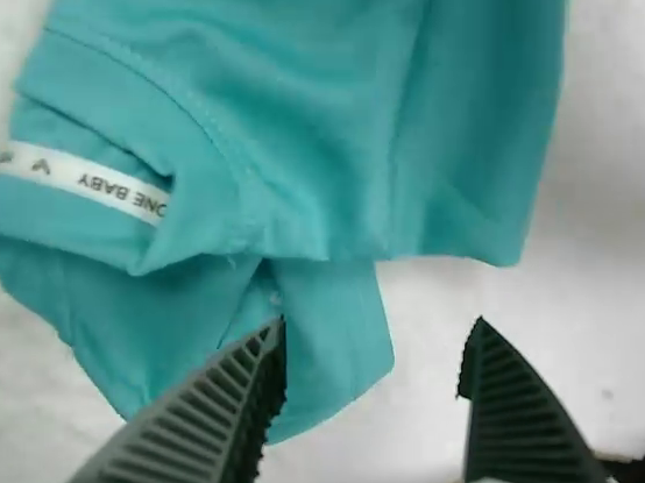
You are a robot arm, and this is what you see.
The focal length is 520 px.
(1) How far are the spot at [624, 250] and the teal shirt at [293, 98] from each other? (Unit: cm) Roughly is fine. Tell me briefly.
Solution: I get 13 centimeters.
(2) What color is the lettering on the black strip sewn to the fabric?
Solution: The strip is actually white, and its lettering is dark.
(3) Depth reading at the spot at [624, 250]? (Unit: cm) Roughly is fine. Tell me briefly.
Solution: The depth is 20 centimeters.
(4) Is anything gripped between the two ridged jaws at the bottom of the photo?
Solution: No, the jaws are open with nothing gripped between them.
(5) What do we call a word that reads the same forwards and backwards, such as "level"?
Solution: A palindrome
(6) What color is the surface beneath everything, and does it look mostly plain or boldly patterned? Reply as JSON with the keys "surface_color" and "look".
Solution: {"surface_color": "white", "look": "mostly plain"}
